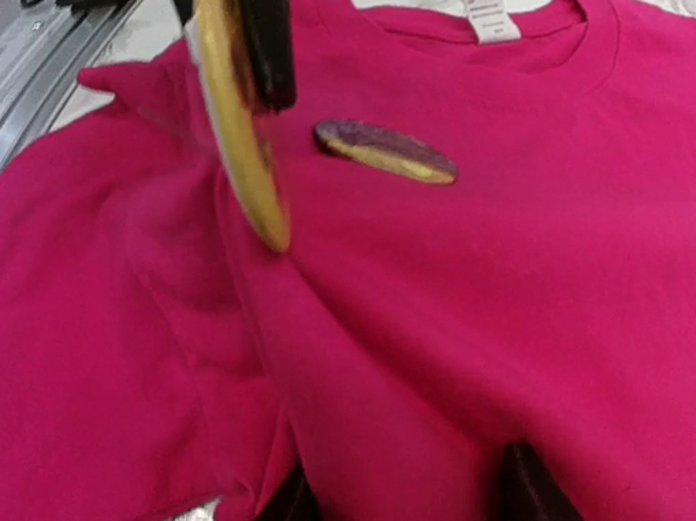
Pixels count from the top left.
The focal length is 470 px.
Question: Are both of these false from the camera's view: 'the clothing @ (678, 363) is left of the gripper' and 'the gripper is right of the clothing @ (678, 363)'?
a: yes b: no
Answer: a

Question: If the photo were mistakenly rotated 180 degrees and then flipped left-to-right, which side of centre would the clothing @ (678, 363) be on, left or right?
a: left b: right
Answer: b

